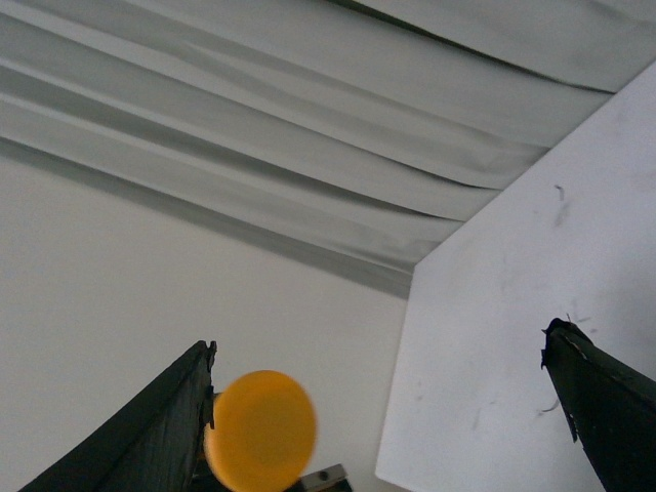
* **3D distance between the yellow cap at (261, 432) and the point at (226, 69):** 52.0cm
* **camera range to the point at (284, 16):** 45.0cm
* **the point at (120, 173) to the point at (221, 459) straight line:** 89.4cm
